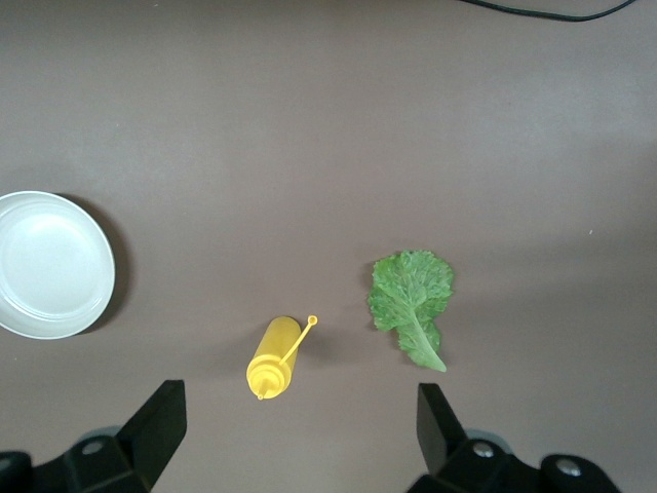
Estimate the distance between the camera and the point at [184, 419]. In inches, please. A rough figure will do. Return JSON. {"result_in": 6}
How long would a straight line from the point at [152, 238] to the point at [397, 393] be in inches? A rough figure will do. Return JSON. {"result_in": 16}
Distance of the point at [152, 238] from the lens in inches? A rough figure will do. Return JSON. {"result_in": 21}
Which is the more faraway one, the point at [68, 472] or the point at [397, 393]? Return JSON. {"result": "point at [397, 393]"}
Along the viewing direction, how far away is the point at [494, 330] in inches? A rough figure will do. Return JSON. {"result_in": 22}
